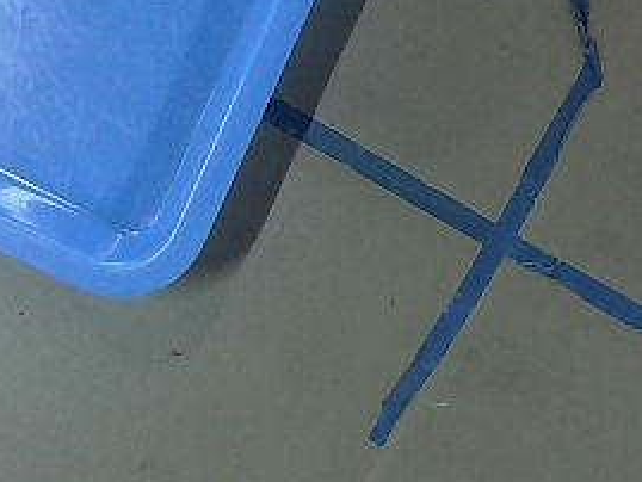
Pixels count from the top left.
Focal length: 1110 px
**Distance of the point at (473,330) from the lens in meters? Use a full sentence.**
From the lens, the point at (473,330) is about 0.463 m away.

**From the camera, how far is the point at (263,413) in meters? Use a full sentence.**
The distance between the lens and the point at (263,413) is 0.474 m.

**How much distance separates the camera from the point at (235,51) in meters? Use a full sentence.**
The distance between the lens and the point at (235,51) is 0.457 m.

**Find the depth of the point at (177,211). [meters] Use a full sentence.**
The camera depth at the point at (177,211) is 0.444 m.

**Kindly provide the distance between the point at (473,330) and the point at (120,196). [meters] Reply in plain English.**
Straight-line distance, the point at (473,330) to the point at (120,196): 0.157 m.

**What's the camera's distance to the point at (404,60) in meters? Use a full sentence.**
The camera depth at the point at (404,60) is 0.455 m.

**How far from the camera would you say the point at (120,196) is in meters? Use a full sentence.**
The camera is separated from the point at (120,196) by 0.470 m.

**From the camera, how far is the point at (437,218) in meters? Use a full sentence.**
The point at (437,218) lies at roughly 0.460 m from the camera.

